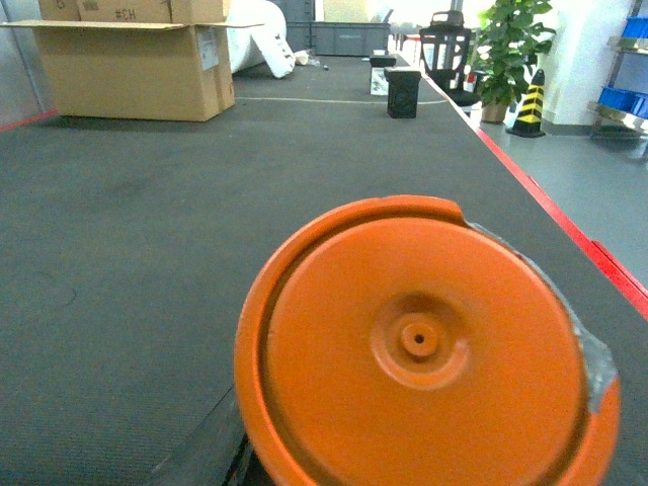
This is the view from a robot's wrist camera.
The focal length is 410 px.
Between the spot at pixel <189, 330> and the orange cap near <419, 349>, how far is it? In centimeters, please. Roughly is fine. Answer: Estimated: 39 cm.
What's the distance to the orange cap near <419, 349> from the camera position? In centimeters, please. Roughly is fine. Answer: Estimated at 7 cm.
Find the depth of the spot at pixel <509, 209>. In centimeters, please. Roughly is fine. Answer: Its depth is about 70 cm.
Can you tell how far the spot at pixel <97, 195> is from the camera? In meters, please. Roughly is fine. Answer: Its depth is about 0.72 m.
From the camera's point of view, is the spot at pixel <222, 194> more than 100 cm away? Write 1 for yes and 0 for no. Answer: 0
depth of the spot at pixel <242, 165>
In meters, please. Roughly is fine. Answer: Maybe 0.87 m.
